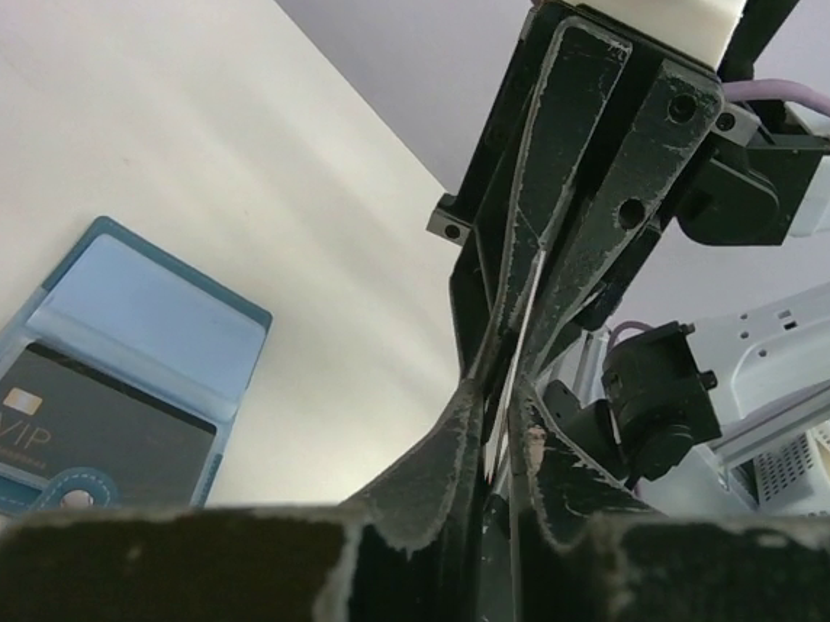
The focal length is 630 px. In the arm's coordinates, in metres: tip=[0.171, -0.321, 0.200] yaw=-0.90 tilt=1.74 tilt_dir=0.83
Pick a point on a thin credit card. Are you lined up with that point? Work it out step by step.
Thin credit card: at (61, 418)
Spot straight below the gripper: below the picture
Gap right in the picture ≈ -0.074 m
Gap up in the picture ≈ 0.070 m
Picture right, in the arm's axes = (cos(yaw), sin(yaw)) = (cos(-0.90), sin(-0.90)) = (0.622, -0.783)
Picture up, in the arm's axes = (-sin(yaw), cos(yaw)) = (0.783, 0.622)
Move = gap right × picture right + gap up × picture up = -0.074 × (0.622, -0.783) + 0.070 × (0.783, 0.622) = (0.009, 0.101) m
Goal = tip + move = (0.171, -0.321) + (0.009, 0.101) = (0.180, -0.220) m
Length of the move = √(0.009² + 0.101²) = 0.101 m
Lined up (within 0.02 m)? 0.101 ≥ 0.02, so no
